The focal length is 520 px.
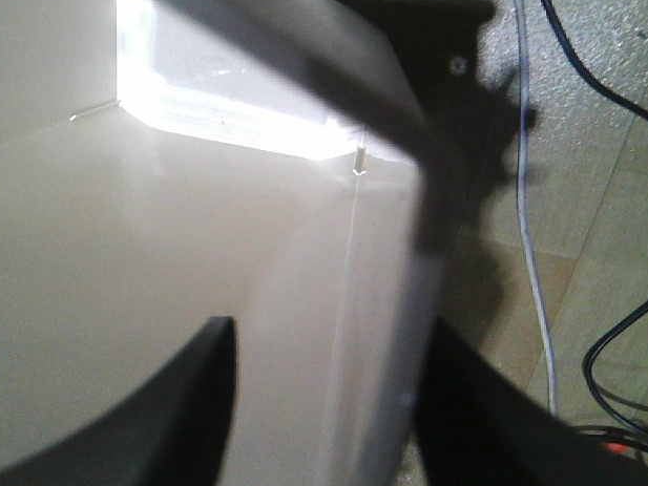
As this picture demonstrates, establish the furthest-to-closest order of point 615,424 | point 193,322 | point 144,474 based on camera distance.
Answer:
1. point 615,424
2. point 193,322
3. point 144,474

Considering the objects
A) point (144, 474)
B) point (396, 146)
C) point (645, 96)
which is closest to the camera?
point (144, 474)

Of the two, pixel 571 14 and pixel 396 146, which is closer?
pixel 396 146

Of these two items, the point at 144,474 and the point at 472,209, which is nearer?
the point at 144,474

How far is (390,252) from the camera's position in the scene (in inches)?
4.78

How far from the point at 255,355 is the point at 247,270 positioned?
2.83 inches

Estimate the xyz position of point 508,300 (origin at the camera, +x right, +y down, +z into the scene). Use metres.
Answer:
(0.209, 0.065, 0.592)

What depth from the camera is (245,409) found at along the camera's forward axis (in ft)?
0.792

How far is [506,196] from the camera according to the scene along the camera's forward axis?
1.789ft

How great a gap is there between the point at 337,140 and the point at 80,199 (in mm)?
268

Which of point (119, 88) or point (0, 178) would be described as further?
point (119, 88)

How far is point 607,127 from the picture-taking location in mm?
506

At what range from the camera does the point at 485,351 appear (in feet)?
2.045

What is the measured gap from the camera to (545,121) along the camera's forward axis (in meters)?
0.511

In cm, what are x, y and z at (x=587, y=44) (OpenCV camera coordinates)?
(24.4, -18.4, 47.9)

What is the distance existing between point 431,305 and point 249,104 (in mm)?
476

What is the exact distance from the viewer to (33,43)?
1.679 ft

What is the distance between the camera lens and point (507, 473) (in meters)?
0.075

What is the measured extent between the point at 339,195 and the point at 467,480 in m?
0.364

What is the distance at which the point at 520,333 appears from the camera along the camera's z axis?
606 mm

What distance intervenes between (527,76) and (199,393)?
495 millimetres

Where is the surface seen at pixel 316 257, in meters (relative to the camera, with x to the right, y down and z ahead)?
(-0.004, 0.009, 0.333)
